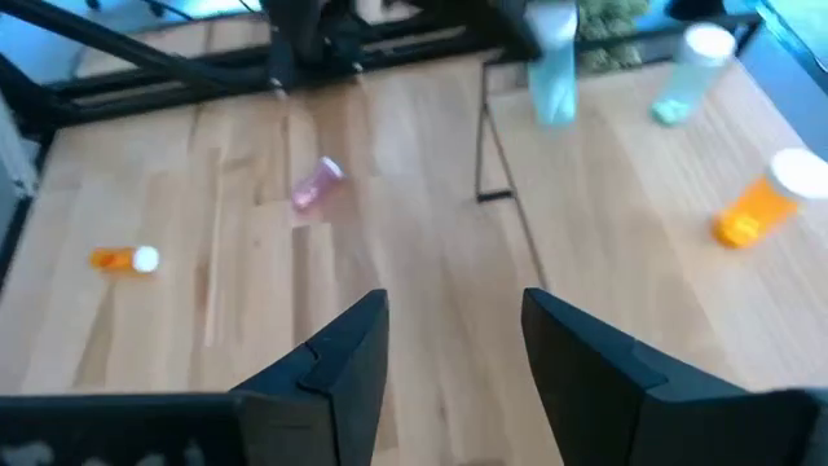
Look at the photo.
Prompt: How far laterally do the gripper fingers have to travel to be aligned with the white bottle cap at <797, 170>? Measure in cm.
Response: Right: 17.0cm.

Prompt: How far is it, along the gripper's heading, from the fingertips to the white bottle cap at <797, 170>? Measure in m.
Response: 0.103m.

